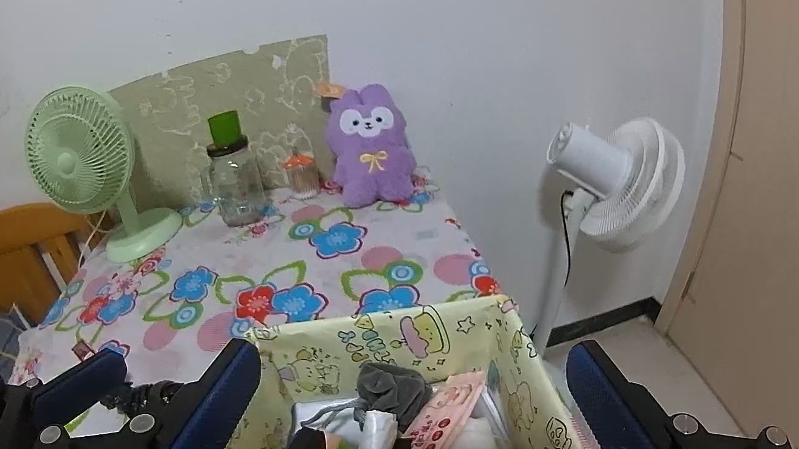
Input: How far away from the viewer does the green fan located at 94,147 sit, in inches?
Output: approximately 15.4 inches
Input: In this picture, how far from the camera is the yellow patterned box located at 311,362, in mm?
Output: approximately 263 millimetres
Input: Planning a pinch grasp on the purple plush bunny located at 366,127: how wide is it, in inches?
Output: approximately 4.9 inches
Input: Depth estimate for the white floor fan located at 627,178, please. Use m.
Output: approximately 0.624 metres
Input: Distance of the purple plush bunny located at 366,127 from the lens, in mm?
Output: approximately 599 millimetres
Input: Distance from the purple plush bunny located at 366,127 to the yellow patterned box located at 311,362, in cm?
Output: approximately 43.2 centimetres
